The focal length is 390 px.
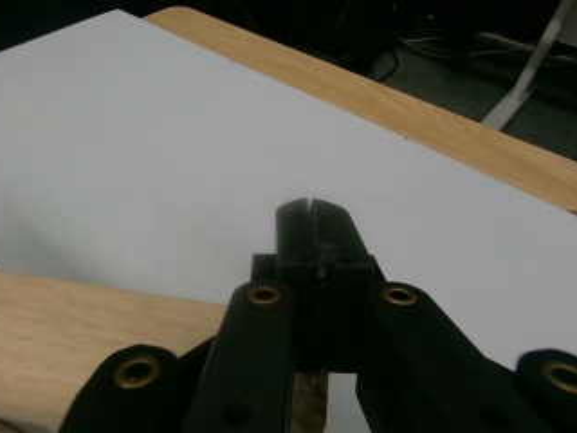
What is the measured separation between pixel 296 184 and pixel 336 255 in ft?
0.710

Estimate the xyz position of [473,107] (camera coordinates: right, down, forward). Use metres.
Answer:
(0.693, -0.411, 1.502)

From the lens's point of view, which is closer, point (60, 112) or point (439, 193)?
point (439, 193)

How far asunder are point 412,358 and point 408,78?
1730mm

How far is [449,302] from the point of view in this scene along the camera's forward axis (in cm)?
23.6

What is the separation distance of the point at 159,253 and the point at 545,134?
1599mm

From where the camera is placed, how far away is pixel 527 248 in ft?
0.875

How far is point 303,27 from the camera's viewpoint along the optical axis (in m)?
1.499

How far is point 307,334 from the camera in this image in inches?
3.17

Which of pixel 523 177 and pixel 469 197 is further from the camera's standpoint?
pixel 523 177

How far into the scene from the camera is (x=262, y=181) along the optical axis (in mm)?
296

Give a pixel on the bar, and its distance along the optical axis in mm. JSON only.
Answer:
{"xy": [24, 332], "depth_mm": 84}

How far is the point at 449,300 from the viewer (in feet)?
0.778

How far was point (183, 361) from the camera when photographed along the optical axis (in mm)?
59

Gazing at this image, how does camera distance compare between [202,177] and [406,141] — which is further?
[406,141]

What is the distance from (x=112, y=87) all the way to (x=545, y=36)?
1.552 m

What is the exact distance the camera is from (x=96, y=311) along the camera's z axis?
89mm

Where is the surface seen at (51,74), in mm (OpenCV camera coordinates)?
(-239, -143, 381)
